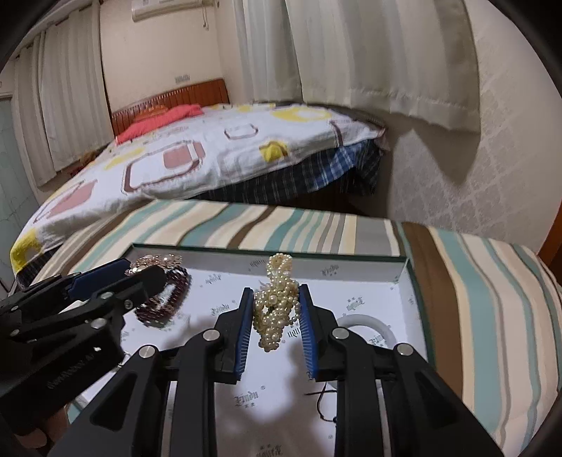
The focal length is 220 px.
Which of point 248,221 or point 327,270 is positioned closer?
point 327,270

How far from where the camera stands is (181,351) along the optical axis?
67 mm

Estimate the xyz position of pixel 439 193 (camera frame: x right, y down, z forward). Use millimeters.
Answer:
(576, -166, 571)

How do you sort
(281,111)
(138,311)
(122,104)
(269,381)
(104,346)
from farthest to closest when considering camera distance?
(122,104) > (281,111) > (138,311) > (269,381) > (104,346)

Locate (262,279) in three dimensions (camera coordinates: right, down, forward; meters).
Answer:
(-0.012, 0.040, 0.220)

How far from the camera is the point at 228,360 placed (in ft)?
0.224

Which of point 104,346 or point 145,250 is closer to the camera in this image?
point 104,346

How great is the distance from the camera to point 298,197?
72.2 centimetres

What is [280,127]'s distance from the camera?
0.657 meters

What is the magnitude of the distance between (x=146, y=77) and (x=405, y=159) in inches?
102.41

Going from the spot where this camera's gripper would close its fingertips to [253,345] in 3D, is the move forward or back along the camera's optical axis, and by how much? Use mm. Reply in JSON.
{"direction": "forward", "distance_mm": 38}

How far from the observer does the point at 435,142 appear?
1.654 feet

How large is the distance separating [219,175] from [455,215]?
0.773 m

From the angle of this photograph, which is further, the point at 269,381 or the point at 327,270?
the point at 327,270

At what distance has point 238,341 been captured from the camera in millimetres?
77

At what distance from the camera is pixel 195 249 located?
0.226m

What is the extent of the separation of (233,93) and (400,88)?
82.02 inches

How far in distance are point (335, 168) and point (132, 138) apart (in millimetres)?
1813

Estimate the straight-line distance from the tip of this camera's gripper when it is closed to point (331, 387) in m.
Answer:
0.084

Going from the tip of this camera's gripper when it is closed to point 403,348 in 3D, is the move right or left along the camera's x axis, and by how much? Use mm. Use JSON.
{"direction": "right", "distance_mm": 49}

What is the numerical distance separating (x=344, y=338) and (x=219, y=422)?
0.416 ft

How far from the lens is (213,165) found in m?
0.551

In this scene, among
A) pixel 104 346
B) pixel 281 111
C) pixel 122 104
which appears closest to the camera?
pixel 104 346

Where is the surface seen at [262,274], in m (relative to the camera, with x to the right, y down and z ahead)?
(-0.012, 0.034, 0.222)

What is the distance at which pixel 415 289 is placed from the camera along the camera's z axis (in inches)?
6.07

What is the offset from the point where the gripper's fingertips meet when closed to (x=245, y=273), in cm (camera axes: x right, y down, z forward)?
(-3.2, -0.2, 9.8)

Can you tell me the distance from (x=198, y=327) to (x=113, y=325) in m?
0.124
